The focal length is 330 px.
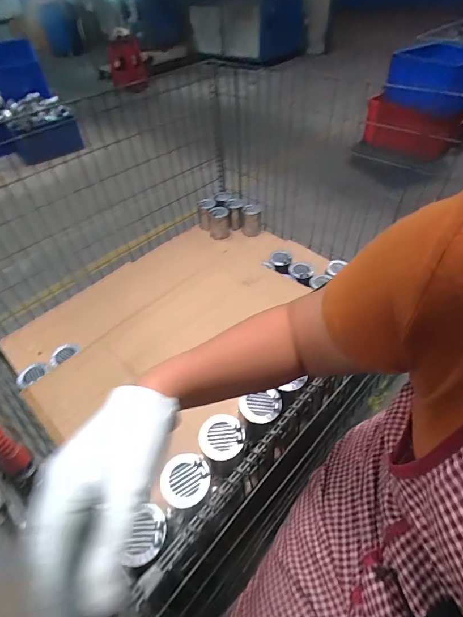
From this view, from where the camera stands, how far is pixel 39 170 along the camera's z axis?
1050 millimetres

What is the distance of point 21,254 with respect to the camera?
3.707 feet

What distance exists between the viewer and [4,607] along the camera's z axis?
0.934 ft

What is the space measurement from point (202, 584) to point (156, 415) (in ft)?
2.170

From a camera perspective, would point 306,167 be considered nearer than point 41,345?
No

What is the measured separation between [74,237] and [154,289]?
1.176 feet

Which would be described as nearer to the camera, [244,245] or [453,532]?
[453,532]

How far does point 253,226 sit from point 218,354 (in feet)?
4.131

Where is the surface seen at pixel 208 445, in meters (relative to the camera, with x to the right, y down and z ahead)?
(-0.044, 0.262, 0.643)

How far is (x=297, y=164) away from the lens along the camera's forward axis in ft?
4.617

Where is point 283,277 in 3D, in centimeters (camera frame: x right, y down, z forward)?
(17.7, -10.7, 114.0)

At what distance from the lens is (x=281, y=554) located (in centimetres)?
41.2

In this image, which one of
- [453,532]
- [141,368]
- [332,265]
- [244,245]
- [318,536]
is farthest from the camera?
[244,245]

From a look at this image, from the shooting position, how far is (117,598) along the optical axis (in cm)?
18.4

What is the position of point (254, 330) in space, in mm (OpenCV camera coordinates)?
(24, 22, 343)

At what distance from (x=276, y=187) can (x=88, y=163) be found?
72.9 cm

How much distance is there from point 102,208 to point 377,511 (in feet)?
4.030

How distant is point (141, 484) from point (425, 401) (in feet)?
0.625

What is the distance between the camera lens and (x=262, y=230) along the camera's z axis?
1.517 metres

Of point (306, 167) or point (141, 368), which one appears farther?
point (306, 167)

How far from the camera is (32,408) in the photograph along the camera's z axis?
0.832 m

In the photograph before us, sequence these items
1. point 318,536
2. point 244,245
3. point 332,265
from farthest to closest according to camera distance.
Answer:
point 244,245 → point 332,265 → point 318,536

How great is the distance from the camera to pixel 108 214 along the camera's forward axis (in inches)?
50.18
